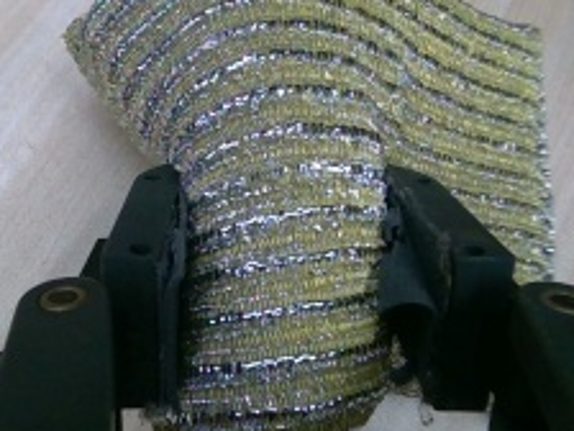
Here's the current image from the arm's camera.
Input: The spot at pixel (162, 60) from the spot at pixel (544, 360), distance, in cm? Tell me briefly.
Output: Somewhere around 6.9 centimetres.
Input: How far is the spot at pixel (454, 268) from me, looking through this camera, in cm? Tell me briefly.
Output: About 7.4 centimetres from the camera.
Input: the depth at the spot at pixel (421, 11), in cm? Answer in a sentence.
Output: I'd say 10.5 centimetres.
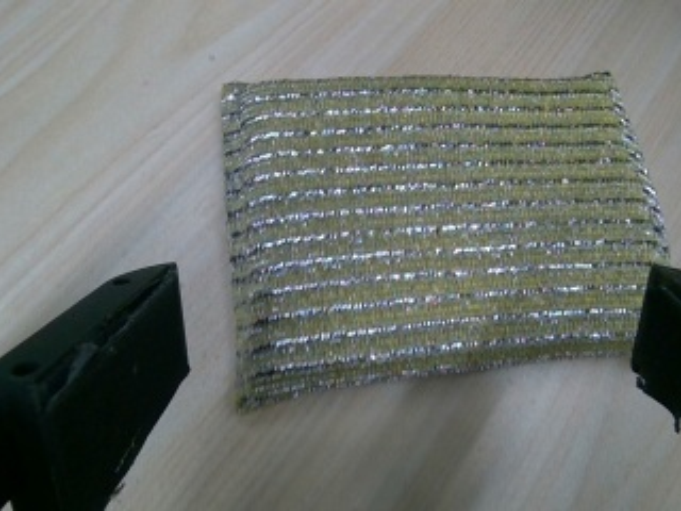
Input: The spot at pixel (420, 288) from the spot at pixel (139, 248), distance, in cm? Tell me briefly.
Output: Somewhere around 8.1 centimetres.
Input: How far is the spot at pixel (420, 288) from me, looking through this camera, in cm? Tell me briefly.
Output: About 13.4 centimetres from the camera.
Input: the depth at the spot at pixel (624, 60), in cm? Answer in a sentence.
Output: I'd say 16.3 centimetres.
